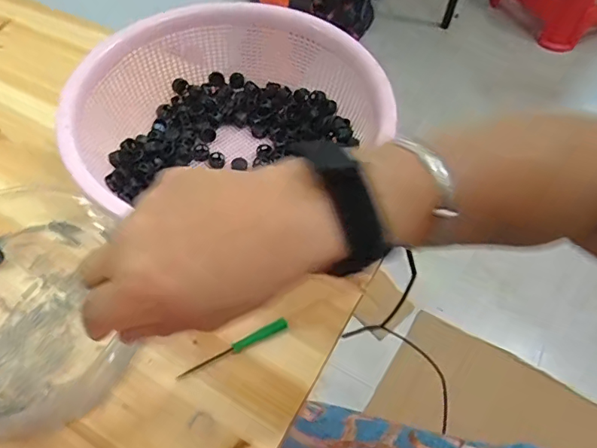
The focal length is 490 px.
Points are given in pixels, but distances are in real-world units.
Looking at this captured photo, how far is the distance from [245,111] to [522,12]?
1801 millimetres

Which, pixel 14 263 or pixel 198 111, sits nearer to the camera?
pixel 14 263

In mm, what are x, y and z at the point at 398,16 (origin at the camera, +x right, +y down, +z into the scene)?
(419, -882, 2119)

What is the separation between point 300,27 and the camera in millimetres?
485

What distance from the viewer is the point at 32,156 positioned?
19.61 inches

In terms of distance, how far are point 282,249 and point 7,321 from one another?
12.22 inches

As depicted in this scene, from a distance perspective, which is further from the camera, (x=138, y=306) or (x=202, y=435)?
(x=202, y=435)

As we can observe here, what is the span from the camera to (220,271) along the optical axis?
20.2cm

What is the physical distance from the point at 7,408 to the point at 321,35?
1.389ft

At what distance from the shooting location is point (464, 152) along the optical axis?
0.255 metres

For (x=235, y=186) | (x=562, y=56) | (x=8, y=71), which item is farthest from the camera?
(x=562, y=56)

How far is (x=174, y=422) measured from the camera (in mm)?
366

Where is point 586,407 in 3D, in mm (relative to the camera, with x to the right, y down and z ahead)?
(646, 415, 1152)

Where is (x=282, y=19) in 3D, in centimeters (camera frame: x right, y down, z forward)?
(-1.7, -20.2, 48.4)

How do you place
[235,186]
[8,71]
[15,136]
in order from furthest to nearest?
[8,71]
[15,136]
[235,186]

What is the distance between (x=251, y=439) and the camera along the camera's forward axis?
14.24 inches

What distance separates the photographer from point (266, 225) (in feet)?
0.673

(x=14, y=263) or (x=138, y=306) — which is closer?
(x=138, y=306)

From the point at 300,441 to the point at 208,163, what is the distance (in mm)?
362

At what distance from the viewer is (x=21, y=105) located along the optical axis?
0.541 meters

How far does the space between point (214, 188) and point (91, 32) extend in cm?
51.3

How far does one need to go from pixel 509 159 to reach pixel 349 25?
6.225ft

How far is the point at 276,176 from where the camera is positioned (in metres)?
0.223
